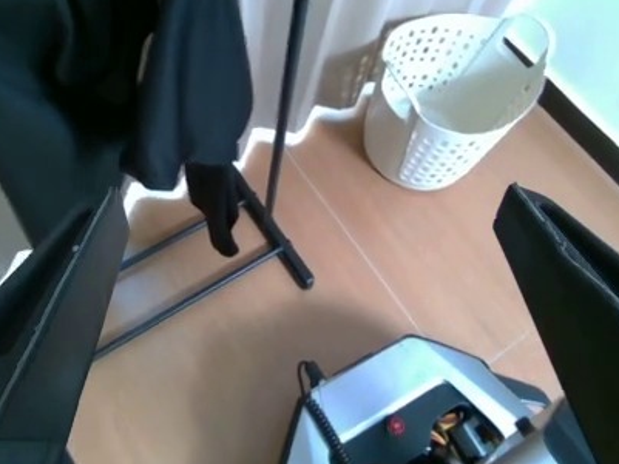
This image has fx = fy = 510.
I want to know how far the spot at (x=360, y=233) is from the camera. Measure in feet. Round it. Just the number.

4

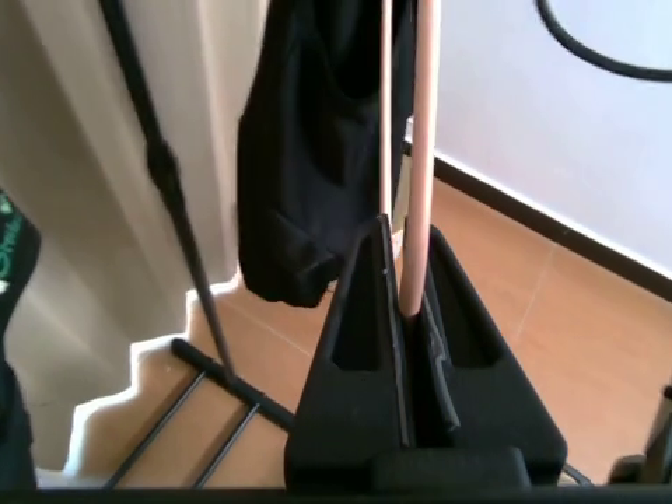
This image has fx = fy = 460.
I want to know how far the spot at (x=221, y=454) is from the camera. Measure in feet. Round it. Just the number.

4

